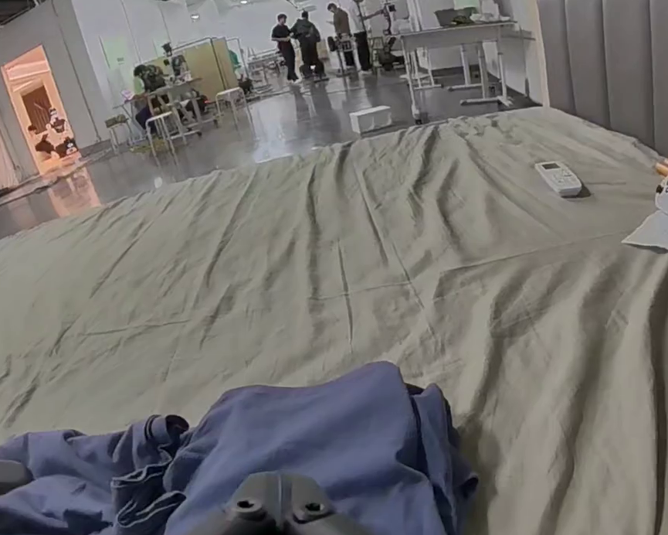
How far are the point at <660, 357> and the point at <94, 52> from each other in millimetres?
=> 7944
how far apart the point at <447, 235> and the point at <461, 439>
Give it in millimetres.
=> 336
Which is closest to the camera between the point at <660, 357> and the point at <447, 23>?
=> point at <660, 357>
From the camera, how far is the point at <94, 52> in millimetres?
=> 5986
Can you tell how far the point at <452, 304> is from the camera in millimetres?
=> 462
